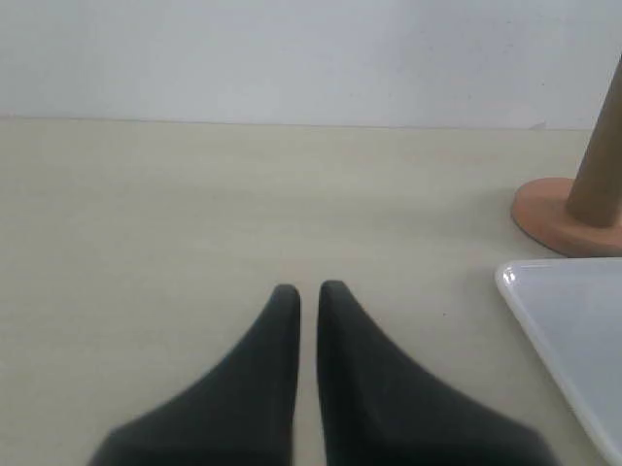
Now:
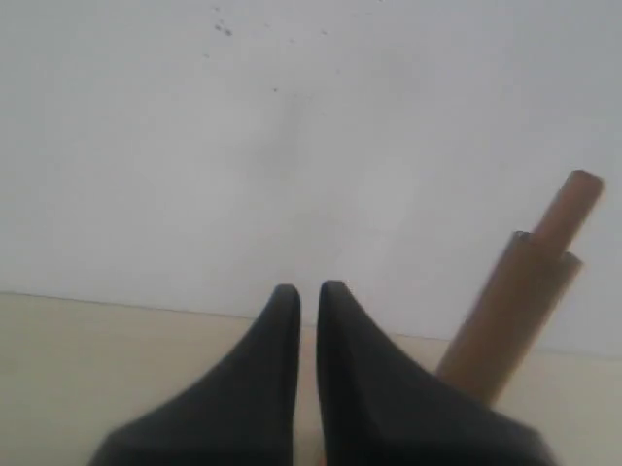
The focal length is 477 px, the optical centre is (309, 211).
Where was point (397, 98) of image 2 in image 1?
out of view
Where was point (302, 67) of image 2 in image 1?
out of view
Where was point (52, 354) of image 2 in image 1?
[276, 147]
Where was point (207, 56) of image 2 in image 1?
out of view
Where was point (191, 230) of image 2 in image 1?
[362, 41]
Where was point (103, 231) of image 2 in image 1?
[295, 53]
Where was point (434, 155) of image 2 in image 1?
out of view
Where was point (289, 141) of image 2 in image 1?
out of view
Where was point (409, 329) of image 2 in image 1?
[585, 118]
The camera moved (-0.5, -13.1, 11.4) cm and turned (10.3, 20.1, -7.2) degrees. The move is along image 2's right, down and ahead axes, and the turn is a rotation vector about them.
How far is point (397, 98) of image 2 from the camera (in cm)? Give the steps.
Same point in image 1: out of view, so can't triangulate
Estimated depth ≈ 51.7 cm
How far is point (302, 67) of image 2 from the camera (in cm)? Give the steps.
Same point in image 1: out of view, so can't triangulate
Estimated depth ≈ 47.7 cm
